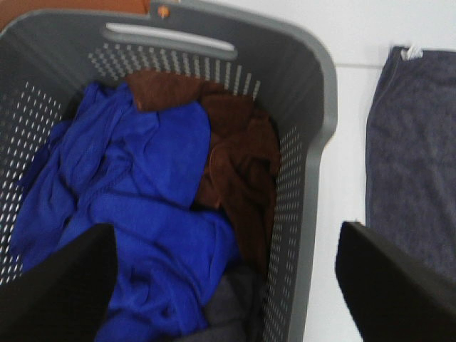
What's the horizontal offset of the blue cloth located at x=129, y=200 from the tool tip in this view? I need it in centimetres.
Left 8.9 cm.
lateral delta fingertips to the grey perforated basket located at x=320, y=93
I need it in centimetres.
Right 6.9 cm.
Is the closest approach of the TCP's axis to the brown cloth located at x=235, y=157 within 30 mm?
No.
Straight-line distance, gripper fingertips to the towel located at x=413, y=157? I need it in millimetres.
390 mm.
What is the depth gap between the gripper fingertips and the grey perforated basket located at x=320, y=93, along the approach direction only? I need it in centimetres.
14.5 cm.
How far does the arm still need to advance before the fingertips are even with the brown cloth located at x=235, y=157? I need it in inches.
9.6 in.
